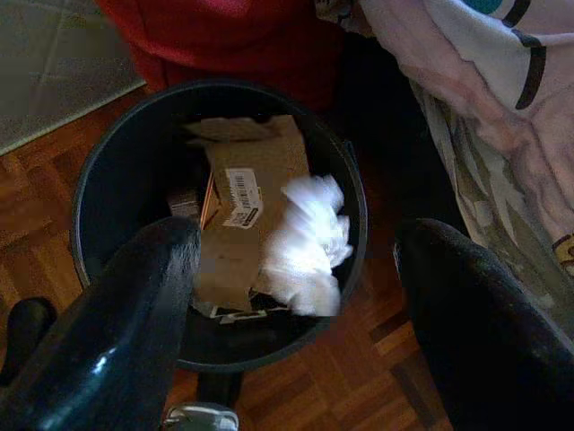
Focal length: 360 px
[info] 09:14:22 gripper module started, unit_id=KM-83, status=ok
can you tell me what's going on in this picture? a camera looks down into a round black bin holding torn brown cardboard and a blurry, crumpled white thing that looks like tissue. two shiny black gripper fingers reach in from the bottom corners. the bin stands on a wooden parquet floor, with red fabric behind it and pink and patterned cloth to the right.
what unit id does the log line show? the unit id is KM-83.
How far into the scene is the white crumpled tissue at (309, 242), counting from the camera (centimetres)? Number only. 38.7
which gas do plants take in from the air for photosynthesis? carbon dioxide
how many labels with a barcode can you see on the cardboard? there's one label with a barcode.
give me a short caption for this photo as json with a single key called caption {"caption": "looking down into a black bin between two gripper fingers"}
